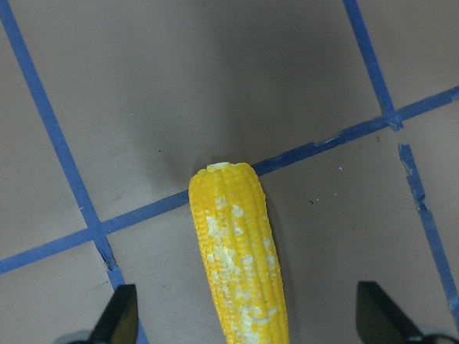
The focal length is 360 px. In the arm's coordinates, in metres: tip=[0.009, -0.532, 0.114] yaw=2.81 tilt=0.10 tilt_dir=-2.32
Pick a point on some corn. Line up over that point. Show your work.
Corn: pixel (237, 247)
Going straight down, the gripper lands at: (232, 252)
Error right in the picture: about 0.003 m
Error up in the picture: about 0.003 m
Picture right, in the arm's axes = (cos(yaw), sin(yaw)) = (cos(2.81), sin(2.81)) = (-0.946, 0.326)
Picture up, in the arm's axes = (-sin(yaw), cos(yaw)) = (-0.326, -0.946)
Move = error right * picture right + error up * picture up = 0.003 * (-0.946, 0.326) + 0.003 * (-0.326, -0.946) = (-0.004, -0.002) m
Target = tip + move = (0.009, -0.532) + (-0.004, -0.002) = (0.005, -0.534) m
Distance to move = sqrt((-0.004)^2 + (-0.002)^2) = 0.004 m
Lined up to begin with (within 0.02 m)? 0.004 < 0.02, so yes
